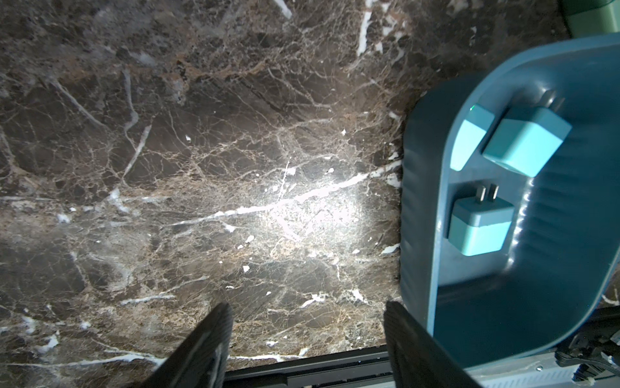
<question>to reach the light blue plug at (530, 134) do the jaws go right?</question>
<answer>yes</answer>
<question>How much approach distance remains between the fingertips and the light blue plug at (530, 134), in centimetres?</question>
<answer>Looks like 10.7 centimetres.</answer>
